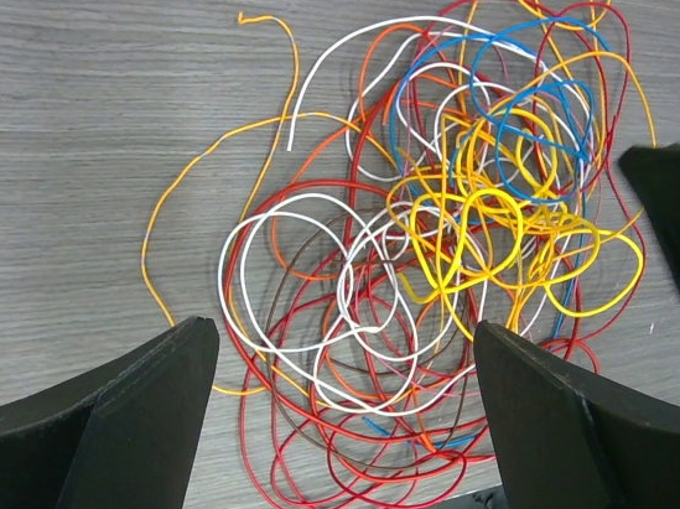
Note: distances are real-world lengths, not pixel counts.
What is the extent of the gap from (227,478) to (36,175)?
18.0 cm

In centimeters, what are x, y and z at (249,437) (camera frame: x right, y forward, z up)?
(-5.0, 26.5, -10.1)

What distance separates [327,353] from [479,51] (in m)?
0.20

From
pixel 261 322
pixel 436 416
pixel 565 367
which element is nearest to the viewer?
pixel 565 367

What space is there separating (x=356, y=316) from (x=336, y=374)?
1.36 inches

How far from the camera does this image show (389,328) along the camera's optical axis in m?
0.29

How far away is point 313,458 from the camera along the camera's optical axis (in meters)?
0.28

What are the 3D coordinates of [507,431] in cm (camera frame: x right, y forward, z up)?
(4.1, 11.5, -4.3)

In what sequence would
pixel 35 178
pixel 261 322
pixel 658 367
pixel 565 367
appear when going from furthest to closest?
pixel 658 367 → pixel 261 322 → pixel 35 178 → pixel 565 367

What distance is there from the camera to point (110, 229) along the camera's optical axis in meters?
0.23

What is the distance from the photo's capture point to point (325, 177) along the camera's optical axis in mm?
266

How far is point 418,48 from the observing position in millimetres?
275

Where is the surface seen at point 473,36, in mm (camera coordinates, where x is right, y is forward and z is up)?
(77, 279, 125)

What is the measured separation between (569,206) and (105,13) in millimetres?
286

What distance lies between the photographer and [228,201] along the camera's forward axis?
9.91 inches

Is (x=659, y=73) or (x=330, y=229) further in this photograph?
(x=659, y=73)

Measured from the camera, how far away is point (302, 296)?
0.27 meters

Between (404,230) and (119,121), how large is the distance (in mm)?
148

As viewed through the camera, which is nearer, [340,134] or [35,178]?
[35,178]

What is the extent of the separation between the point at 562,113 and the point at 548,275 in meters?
0.11

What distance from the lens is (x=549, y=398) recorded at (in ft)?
0.30

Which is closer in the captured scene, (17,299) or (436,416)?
(17,299)

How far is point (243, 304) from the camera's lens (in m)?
0.26
